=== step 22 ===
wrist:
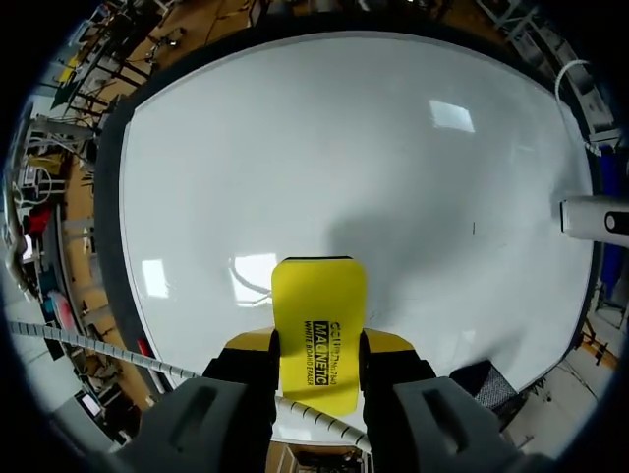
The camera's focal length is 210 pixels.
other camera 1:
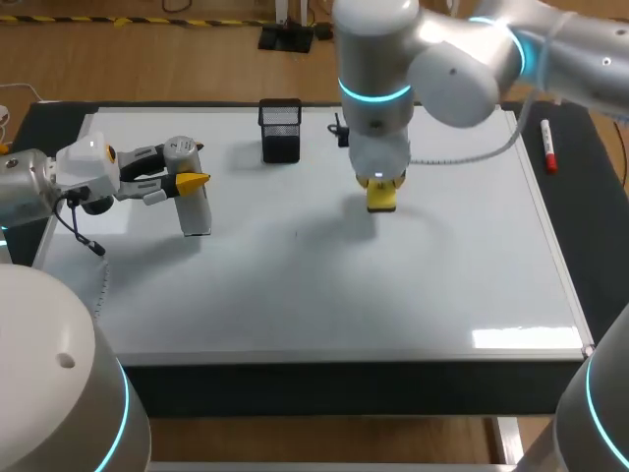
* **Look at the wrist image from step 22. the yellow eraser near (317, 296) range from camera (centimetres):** 9.6
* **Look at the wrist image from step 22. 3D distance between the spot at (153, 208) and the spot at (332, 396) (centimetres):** 27.0
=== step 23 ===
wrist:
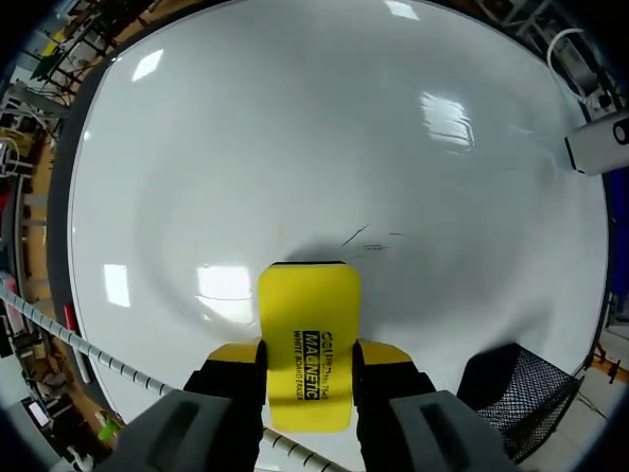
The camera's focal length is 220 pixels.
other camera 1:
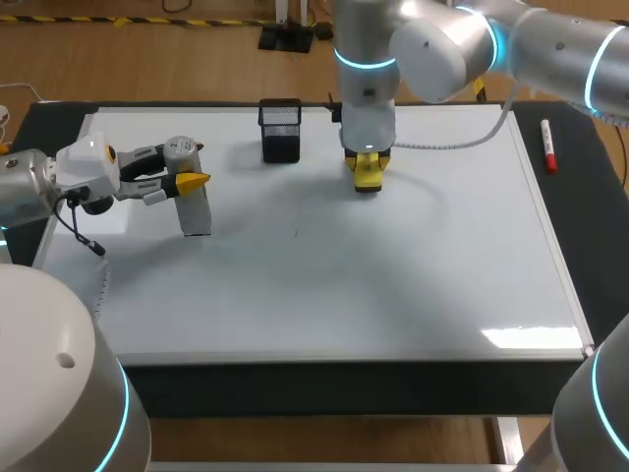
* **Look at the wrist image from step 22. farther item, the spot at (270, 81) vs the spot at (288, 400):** spot at (270, 81)
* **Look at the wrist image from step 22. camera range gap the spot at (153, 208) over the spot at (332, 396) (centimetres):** 10.0
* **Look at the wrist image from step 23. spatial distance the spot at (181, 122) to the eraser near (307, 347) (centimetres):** 19.3
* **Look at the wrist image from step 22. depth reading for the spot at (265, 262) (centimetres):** 18.6
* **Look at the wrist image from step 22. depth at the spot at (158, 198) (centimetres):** 19.2
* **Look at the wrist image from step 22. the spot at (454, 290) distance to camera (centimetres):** 17.1
